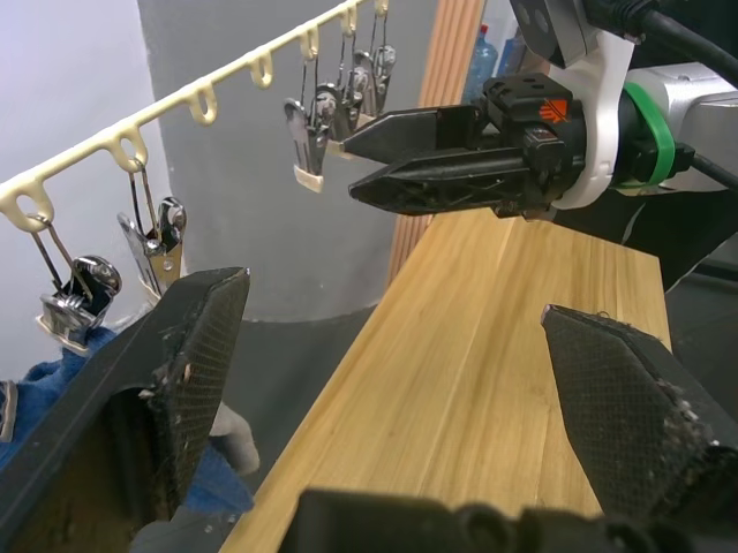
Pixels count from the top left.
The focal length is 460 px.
[INFO] camera-to-pixel (157, 480) distance: 6.7 cm
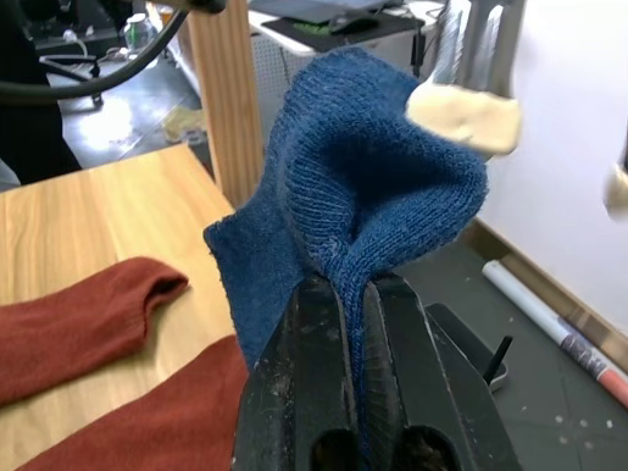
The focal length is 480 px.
[INFO] camera-to-pixel (344, 320) distance: 7.6 cm
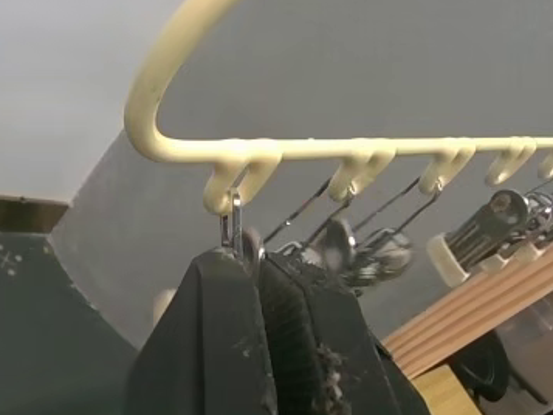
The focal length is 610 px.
[INFO] camera-to-pixel (222, 290) distance: 7.7 cm
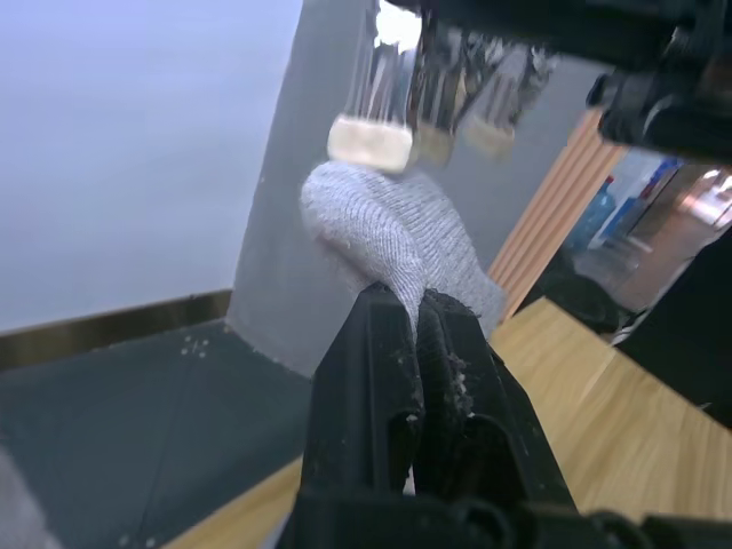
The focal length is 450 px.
[INFO] camera-to-pixel (454, 231) distance: 12.2 cm
